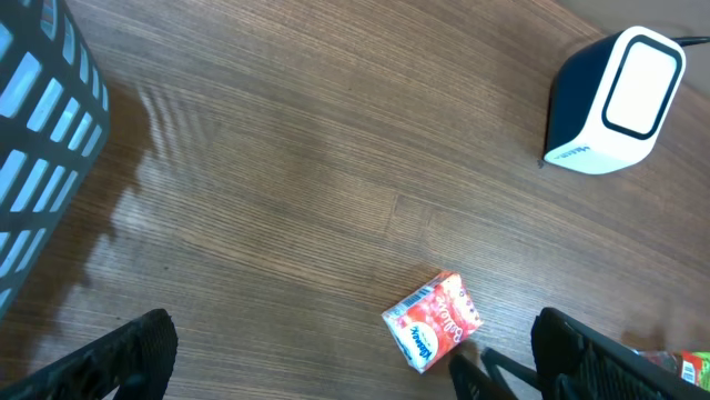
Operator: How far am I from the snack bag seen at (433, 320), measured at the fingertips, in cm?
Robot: 23.6 centimetres
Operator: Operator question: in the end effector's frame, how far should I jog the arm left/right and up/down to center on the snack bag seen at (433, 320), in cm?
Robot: right: 6.7 centimetres; down: 15.7 centimetres
